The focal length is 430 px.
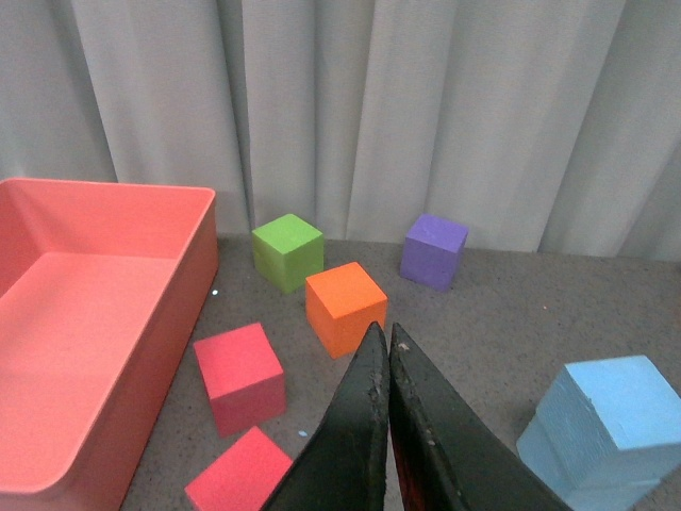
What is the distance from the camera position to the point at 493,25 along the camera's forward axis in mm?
435

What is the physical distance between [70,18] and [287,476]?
58.6 centimetres

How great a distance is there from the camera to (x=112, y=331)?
44.5cm

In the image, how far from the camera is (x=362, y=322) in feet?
1.362

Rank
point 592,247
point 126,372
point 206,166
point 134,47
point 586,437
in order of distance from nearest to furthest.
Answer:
1. point 586,437
2. point 126,372
3. point 134,47
4. point 206,166
5. point 592,247

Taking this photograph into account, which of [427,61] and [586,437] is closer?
[586,437]

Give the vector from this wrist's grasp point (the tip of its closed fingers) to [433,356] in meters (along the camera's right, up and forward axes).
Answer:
(0.087, -0.079, 0.338)

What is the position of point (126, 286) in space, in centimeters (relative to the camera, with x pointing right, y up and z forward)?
(-25.4, -3.0, 50.2)

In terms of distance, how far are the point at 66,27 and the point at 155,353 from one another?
0.393m

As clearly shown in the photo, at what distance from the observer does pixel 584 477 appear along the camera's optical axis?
0.272 metres

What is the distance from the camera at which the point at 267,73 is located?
0.456 metres

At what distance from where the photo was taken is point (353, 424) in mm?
68

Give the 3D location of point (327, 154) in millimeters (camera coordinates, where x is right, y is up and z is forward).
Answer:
(-16, 138, 548)

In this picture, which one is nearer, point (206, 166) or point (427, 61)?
point (427, 61)

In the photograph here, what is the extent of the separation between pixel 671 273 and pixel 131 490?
68.4 cm

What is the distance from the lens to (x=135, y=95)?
49.7cm

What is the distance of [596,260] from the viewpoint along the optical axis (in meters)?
0.594

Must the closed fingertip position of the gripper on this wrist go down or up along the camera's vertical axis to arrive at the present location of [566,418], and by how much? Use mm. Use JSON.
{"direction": "down", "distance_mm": 88}

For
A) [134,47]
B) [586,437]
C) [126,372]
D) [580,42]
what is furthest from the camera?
[134,47]

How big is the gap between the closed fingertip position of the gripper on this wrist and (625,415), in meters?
0.233

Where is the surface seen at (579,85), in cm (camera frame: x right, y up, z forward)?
(25.9, 19.0, 45.4)

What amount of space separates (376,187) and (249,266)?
19.2cm

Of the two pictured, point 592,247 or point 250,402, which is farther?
point 592,247

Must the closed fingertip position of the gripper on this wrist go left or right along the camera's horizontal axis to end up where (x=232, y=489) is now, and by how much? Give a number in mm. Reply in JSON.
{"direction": "left", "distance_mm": 78}

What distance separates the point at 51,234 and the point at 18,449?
284 mm

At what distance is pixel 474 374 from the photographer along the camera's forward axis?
425 mm

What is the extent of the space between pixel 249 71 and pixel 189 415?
351 millimetres
